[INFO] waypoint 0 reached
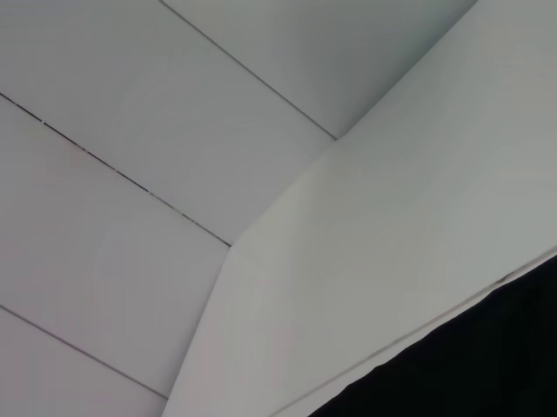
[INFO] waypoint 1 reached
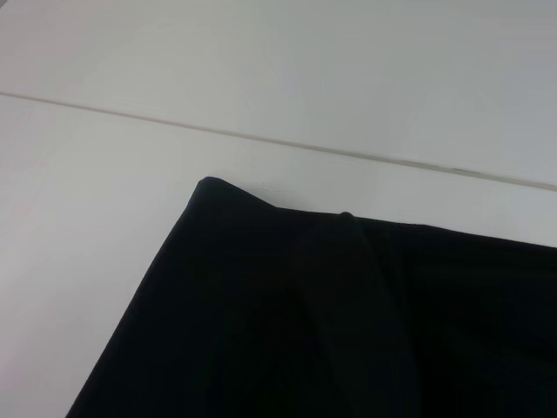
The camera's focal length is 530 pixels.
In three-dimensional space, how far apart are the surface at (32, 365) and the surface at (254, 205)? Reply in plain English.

Going straight from the surface at (32, 365) to the surface at (254, 205) covers 0.171 m.

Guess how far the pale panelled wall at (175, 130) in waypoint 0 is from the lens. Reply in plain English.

From where the picture was taken, the pale panelled wall at (175, 130) in waypoint 0 is about 1.071 m away.

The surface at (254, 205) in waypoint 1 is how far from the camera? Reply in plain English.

From the look of it, the surface at (254, 205) in waypoint 1 is 0.353 m from the camera.

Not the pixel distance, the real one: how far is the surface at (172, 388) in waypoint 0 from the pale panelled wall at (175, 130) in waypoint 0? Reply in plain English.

Between the surface at (172, 388) in waypoint 0 and the pale panelled wall at (175, 130) in waypoint 0, the distance is 0.504 m.

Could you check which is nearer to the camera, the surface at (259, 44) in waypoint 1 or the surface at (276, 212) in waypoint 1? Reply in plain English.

Of the surface at (259, 44) in waypoint 1 and the surface at (276, 212) in waypoint 1, the lower depth value goes to the surface at (276, 212) in waypoint 1.

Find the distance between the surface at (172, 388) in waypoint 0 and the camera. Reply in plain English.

The distance between the lens and the surface at (172, 388) in waypoint 0 is 1.003 m.

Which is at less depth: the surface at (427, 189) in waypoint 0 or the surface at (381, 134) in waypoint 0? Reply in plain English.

Comparing how far the surface at (427, 189) in waypoint 0 and the surface at (381, 134) in waypoint 0 are from the camera, the nearer is the surface at (427, 189) in waypoint 0.

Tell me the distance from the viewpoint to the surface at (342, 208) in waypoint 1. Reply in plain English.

Relative to the camera, the surface at (342, 208) in waypoint 1 sits at a depth of 0.339 m.

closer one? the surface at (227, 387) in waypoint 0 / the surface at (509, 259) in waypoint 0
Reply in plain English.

Looking at the surface at (227, 387) in waypoint 0 and the surface at (509, 259) in waypoint 0, the camera sits closer to the surface at (509, 259) in waypoint 0.

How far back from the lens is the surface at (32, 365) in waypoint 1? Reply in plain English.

In camera coordinates, the surface at (32, 365) in waypoint 1 has a depth of 0.332 m.

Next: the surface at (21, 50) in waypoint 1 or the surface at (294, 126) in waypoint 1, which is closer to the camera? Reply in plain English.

For the surface at (21, 50) in waypoint 1 versus the surface at (294, 126) in waypoint 1, closer to the camera is the surface at (294, 126) in waypoint 1.

